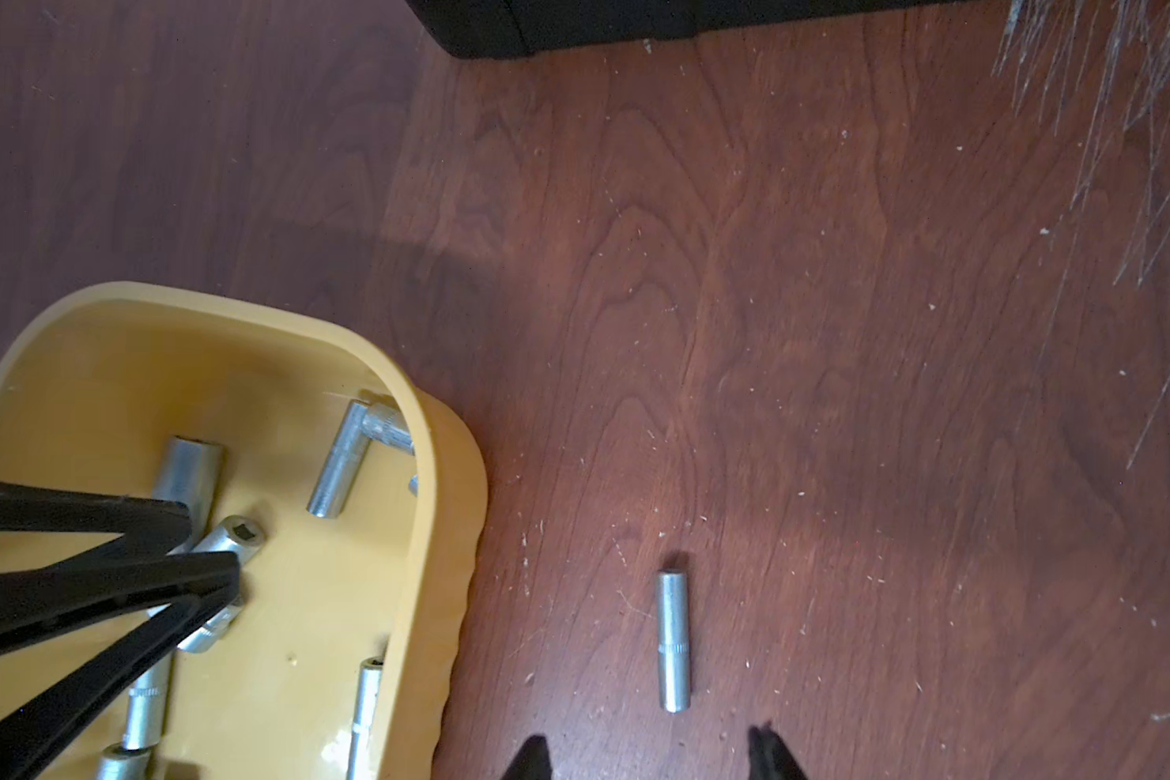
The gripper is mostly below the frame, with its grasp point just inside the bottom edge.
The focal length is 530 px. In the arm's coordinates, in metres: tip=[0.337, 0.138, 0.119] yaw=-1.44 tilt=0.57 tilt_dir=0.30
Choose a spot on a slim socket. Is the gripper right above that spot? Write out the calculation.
Slim socket: at (674, 640)
Going straight down, the gripper lands at: (696, 641)
Error right in the picture ≈ -0.007 m
Error up in the picture ≈ 0.002 m
Picture right, in the arm's axes = (cos(yaw), sin(yaw)) = (cos(-1.44), sin(-1.44)) = (0.130, -0.991)
Picture up, in the arm's axes = (-sin(yaw), cos(yaw)) = (0.991, 0.130)
Move = error right × picture right + error up × picture up = -0.007 × (0.130, -0.991) + 0.002 × (0.991, 0.130) = (0.001, 0.007) m
Target = tip + move = (0.337, 0.138) + (0.001, 0.007) = (0.338, 0.145) m
Distance to move = √(0.001² + 0.007²) = 0.007 m
Lined up (within 0.02 m)? 0.007 < 0.02, so yes
